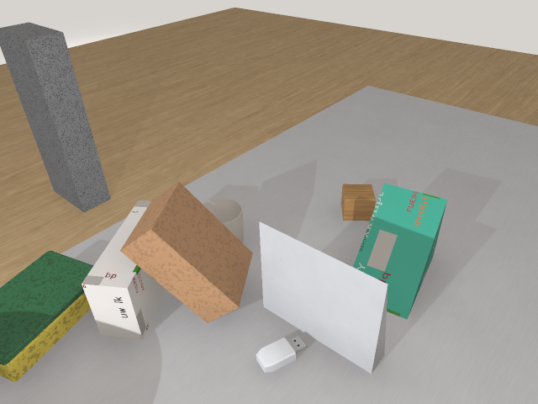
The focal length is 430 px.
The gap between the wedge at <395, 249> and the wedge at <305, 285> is 4cm.
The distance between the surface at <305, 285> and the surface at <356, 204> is 17cm.
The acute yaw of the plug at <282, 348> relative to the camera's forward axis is 62 deg.
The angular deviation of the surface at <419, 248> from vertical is 52 deg.
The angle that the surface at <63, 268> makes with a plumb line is 90 deg.
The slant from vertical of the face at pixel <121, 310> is 0 deg.
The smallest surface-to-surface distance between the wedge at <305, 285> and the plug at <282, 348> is 1cm.
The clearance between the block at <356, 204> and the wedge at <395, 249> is 3cm.
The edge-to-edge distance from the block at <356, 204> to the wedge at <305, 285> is 14cm.
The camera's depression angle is 35 deg.
